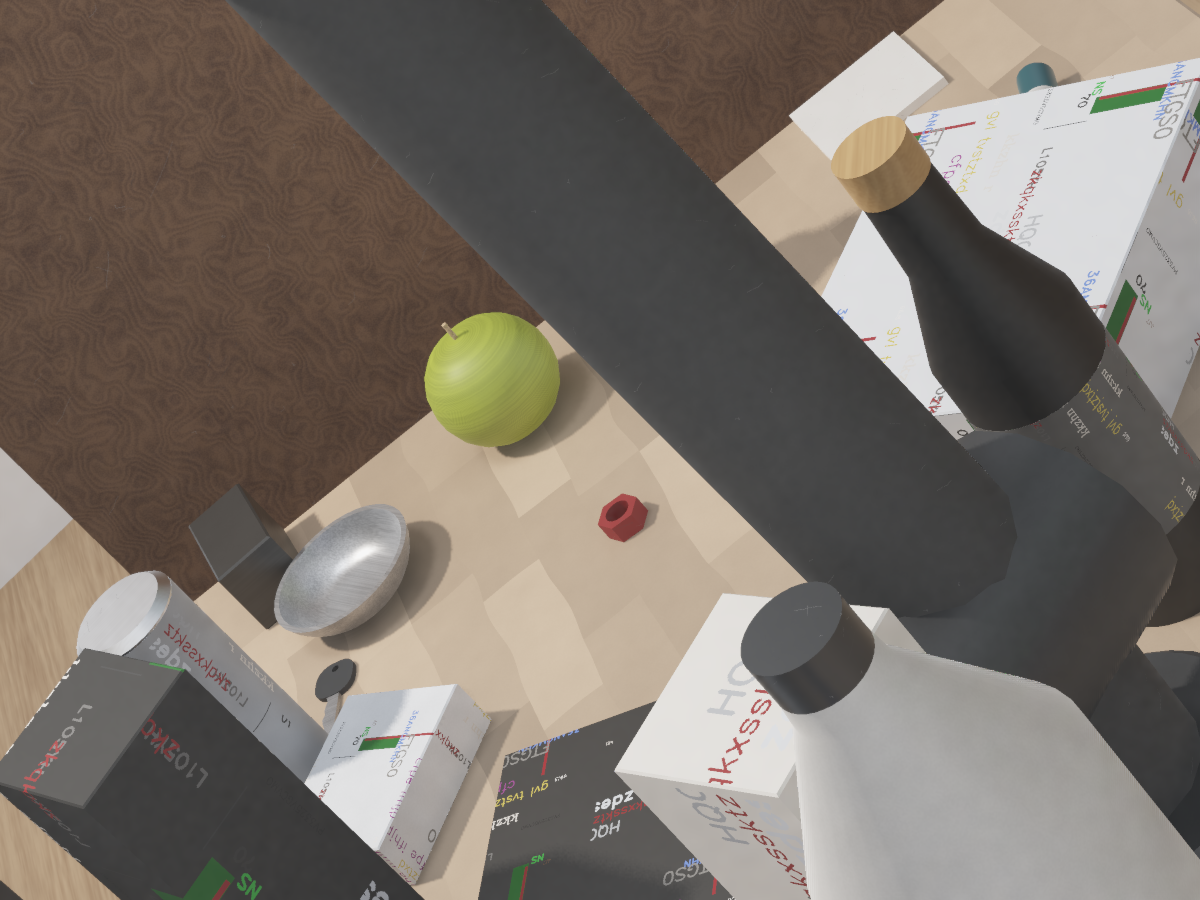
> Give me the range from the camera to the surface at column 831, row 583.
about 0.99 m
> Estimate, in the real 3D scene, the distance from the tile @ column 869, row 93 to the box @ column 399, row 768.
about 0.43 m
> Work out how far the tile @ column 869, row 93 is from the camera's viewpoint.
about 1.54 m
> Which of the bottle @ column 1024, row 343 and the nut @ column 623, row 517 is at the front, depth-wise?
the bottle
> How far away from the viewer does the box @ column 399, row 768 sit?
about 1.34 m
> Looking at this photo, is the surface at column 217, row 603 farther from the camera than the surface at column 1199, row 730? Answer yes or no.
yes
